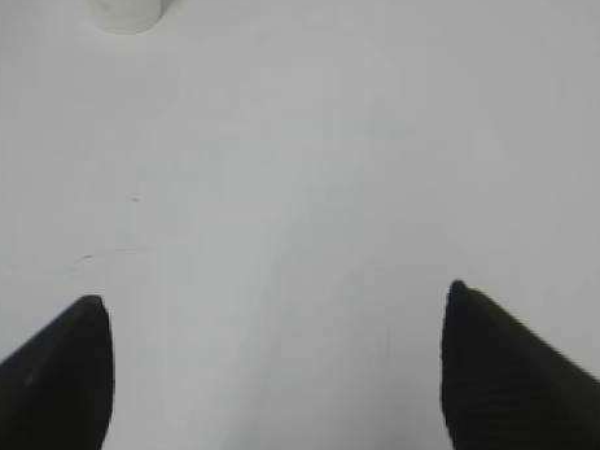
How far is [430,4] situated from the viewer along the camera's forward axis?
20.51 inches

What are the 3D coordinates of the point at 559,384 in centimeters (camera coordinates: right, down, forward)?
(3.5, 2.1, 8.7)

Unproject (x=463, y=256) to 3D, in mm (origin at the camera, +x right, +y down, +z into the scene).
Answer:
(98, 18, 385)

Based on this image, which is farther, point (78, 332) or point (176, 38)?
point (176, 38)

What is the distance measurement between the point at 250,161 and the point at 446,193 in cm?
12.8

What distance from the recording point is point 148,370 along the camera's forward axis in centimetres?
33.2

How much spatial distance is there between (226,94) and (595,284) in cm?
26.7

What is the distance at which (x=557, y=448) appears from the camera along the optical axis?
0.261 ft

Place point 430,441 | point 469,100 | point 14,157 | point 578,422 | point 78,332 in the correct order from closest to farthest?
1. point 578,422
2. point 78,332
3. point 430,441
4. point 14,157
5. point 469,100

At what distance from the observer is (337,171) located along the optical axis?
16.33 inches

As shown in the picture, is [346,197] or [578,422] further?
[346,197]

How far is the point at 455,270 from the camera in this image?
379 millimetres

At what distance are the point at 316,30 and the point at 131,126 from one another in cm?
16.8

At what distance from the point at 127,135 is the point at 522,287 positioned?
266 millimetres

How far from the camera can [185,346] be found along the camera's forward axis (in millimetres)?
340

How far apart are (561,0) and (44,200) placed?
0.439 m

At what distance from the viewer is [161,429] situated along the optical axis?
31.6cm

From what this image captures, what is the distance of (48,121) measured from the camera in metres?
0.422

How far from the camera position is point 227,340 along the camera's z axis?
0.344m

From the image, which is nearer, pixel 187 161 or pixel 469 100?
pixel 187 161

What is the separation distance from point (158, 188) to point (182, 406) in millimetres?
139

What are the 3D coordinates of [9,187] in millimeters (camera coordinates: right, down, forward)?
(-179, -23, 390)

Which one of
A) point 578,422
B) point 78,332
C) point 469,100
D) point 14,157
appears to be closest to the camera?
point 578,422
